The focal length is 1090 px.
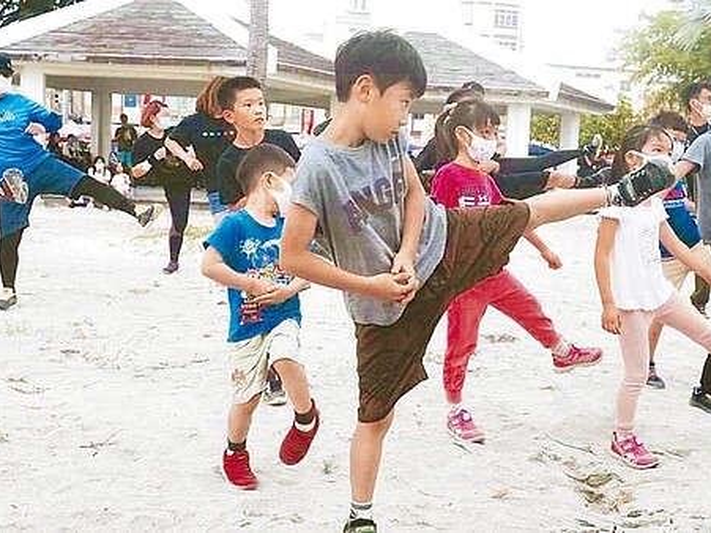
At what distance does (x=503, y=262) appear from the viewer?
3.61 metres

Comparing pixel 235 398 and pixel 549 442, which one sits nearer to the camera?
pixel 235 398

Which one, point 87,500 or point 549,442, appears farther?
point 549,442

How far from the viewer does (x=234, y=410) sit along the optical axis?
13.7 ft

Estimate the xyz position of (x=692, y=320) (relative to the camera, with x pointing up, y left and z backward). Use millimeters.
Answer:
(-233, -1444, -4702)

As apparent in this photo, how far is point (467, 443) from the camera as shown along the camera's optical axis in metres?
4.81

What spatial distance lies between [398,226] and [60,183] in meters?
5.24

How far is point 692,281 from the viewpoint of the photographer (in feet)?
35.9

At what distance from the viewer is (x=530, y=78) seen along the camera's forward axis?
902 inches

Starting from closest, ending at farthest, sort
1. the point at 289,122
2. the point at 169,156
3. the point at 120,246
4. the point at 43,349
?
1. the point at 43,349
2. the point at 169,156
3. the point at 120,246
4. the point at 289,122

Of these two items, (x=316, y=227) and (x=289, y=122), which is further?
(x=289, y=122)

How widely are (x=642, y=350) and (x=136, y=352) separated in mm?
3265

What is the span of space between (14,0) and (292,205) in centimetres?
2861

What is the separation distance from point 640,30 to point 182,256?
35831 millimetres

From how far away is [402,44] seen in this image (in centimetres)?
312

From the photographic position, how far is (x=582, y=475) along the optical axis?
4.47 m

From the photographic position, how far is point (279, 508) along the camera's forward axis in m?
3.92

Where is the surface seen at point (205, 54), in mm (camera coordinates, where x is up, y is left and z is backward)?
(3577, 2526, -18423)

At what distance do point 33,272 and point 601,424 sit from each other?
6615mm

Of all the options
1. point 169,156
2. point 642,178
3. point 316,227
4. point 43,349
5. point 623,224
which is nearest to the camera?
point 316,227

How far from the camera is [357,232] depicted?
3.20 metres

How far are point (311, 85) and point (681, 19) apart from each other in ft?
58.3

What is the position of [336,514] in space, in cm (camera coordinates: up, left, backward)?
(-88, 7, -388)
